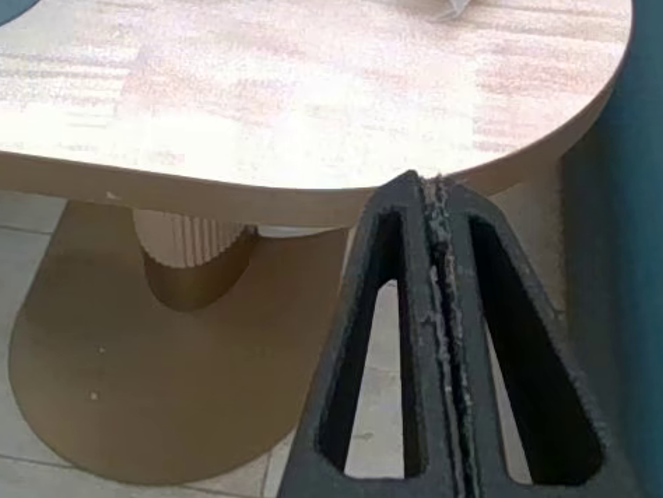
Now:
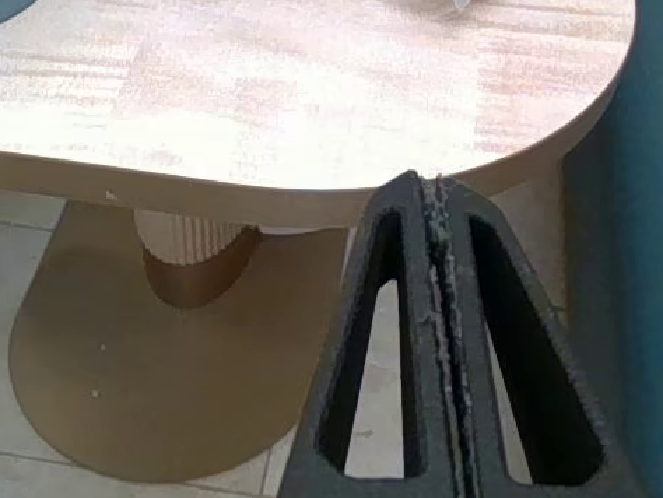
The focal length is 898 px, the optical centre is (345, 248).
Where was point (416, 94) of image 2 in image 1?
[414, 95]
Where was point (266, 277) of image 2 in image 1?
[264, 280]
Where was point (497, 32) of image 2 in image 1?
[494, 34]
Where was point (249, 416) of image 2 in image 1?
[249, 418]
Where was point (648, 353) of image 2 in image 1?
[646, 354]
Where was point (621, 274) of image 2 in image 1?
[620, 276]
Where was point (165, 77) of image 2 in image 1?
[166, 78]
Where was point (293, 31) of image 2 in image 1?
[292, 32]
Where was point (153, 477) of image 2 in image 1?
[152, 480]
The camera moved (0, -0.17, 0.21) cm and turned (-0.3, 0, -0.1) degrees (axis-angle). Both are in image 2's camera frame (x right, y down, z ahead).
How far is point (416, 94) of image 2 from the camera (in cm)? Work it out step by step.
Same point in image 1: (414, 95)
Lens distortion: small
With the camera's turn undone = (414, 95) rotated by (0.3, 0, 0.1) degrees = (414, 90)
Shift in y = 90 - 94 = -4 px, too small to triangulate
Depth ≈ 32.9 cm
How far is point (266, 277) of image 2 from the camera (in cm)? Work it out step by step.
Same point in image 1: (264, 280)
Lens distortion: small
With the camera's turn undone = (264, 280) rotated by (0.3, 0, 0.1) degrees = (264, 275)
Shift in x = 264 - 266 = -2 px, too small to triangulate
Depth ≈ 111.1 cm
